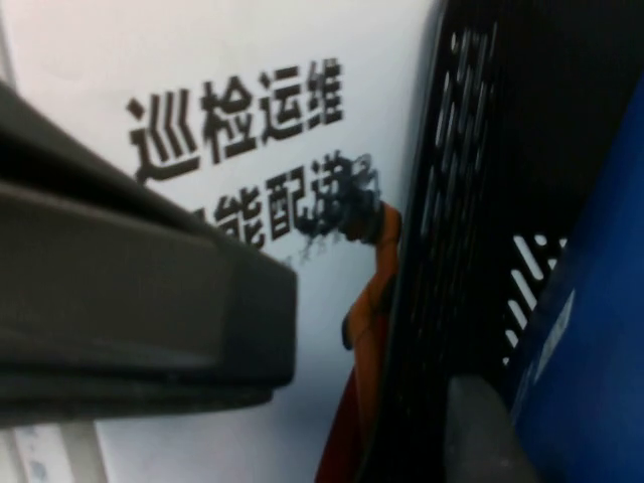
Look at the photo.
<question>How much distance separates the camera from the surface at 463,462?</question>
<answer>0.08 m</answer>
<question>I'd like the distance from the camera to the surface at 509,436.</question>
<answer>0.09 m</answer>
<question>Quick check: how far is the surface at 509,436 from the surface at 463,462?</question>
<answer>0.01 m</answer>
